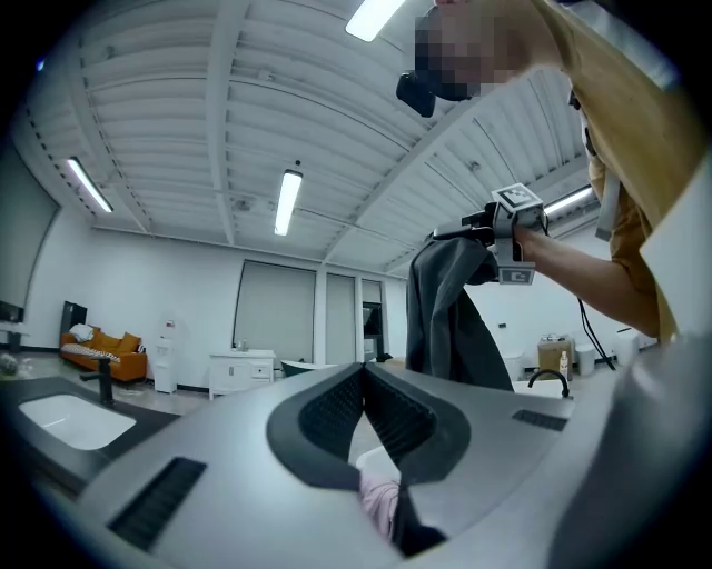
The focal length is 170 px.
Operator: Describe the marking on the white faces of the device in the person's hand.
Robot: Black-and-white square fiducial markers
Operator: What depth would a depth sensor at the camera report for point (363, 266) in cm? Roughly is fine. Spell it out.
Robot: Four hundred nineteen centimetres
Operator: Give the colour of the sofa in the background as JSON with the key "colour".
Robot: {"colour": "orange"}
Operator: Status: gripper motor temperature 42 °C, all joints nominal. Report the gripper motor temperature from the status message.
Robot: 42 °C
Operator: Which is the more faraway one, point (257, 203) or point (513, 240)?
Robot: Point (257, 203)
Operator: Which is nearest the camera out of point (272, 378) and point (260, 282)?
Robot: Point (272, 378)
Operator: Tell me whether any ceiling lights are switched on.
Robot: Yes, they are on.
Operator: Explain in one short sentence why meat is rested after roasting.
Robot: Resting lets the juices redistribute so the meat stays moist when cut.
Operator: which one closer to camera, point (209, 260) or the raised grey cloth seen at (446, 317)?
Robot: The raised grey cloth seen at (446, 317)
